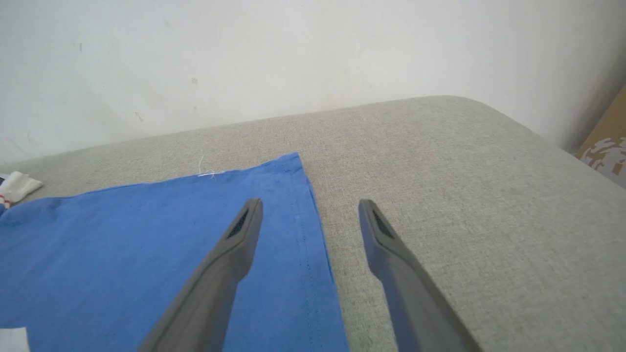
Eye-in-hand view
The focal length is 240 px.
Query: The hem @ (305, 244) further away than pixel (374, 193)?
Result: No
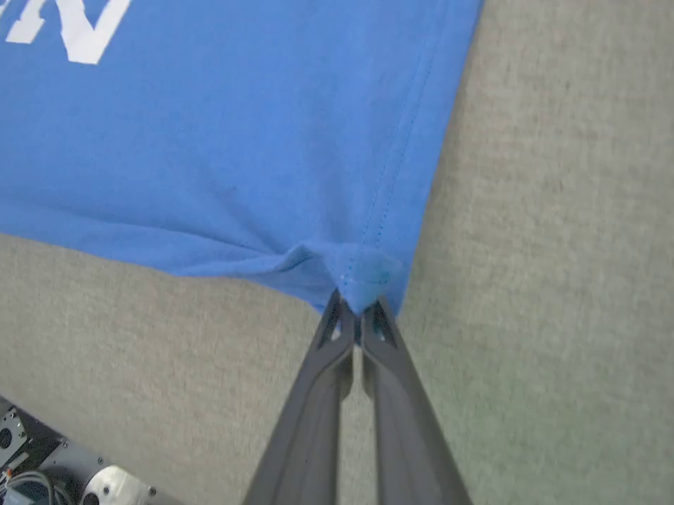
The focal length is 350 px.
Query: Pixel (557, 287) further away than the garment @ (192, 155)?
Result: No
